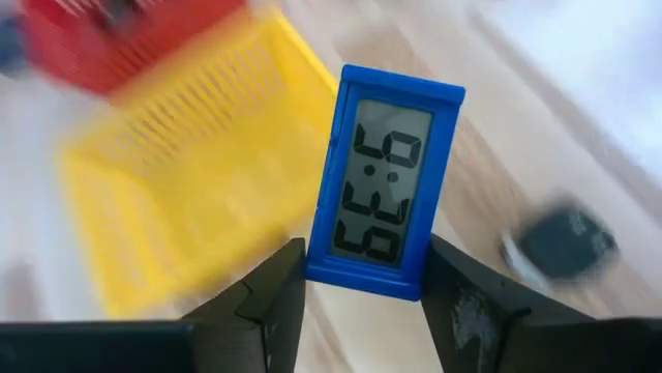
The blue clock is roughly 34 millimetres across.
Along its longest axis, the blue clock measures 62 millimetres.
